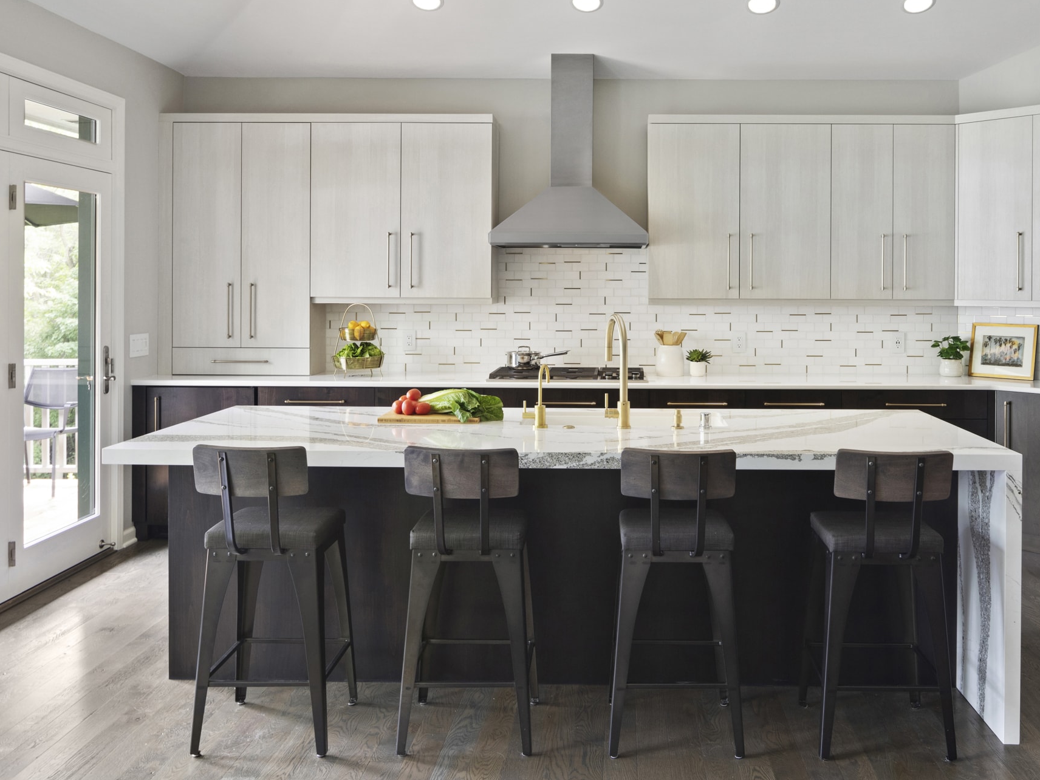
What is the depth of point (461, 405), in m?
3.158
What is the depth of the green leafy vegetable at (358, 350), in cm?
496.5
